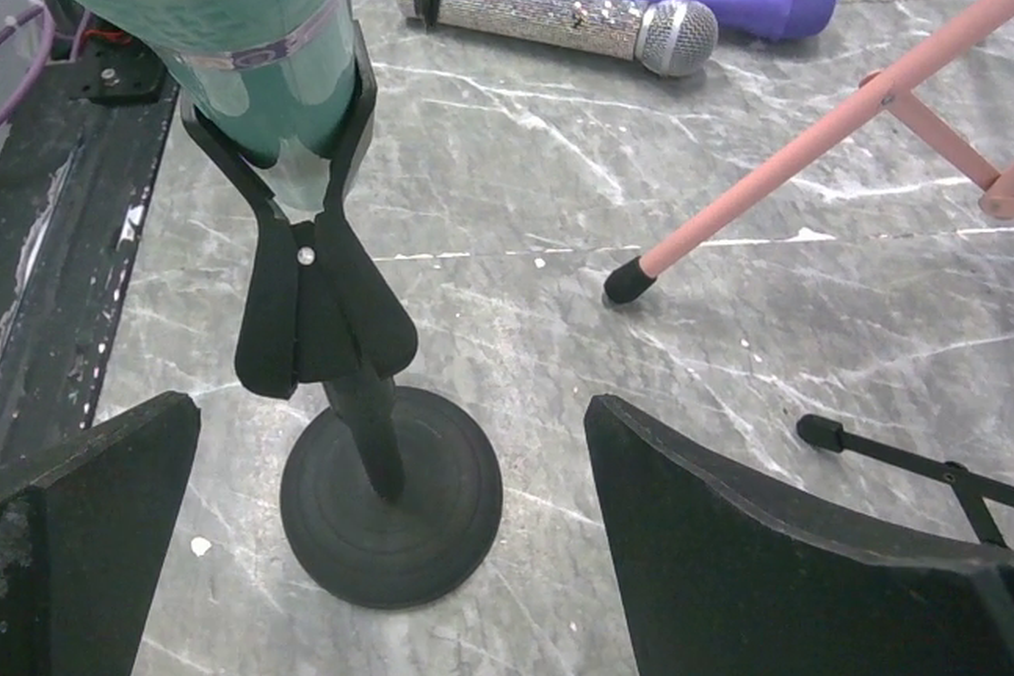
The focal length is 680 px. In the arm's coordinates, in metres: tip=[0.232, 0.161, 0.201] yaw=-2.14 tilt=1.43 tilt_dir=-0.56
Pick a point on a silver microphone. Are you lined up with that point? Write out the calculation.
Silver microphone: pixel (566, 10)
Going straight down, the gripper lands at: (434, 588)
Gap right in the image: about 0.102 m
Gap up in the image: about 0.377 m
Image right, in the arm's axes = (cos(yaw), sin(yaw)) = (cos(-2.14), sin(-2.14)) = (-0.539, -0.842)
Image up, in the arm's axes = (-sin(yaw), cos(yaw)) = (0.842, -0.539)
Move = gap right * image right + gap up * image up = 0.102 * (-0.539, -0.842) + 0.377 * (0.842, -0.539) = (0.262, -0.289) m
Target = tip + move = (0.232, 0.161) + (0.262, -0.289) = (0.494, -0.128) m
Distance to move = sqrt(0.262^2 + (-0.289)^2) = 0.390 m
Lined up (within 0.02 m)? 0.390 >= 0.02, so no
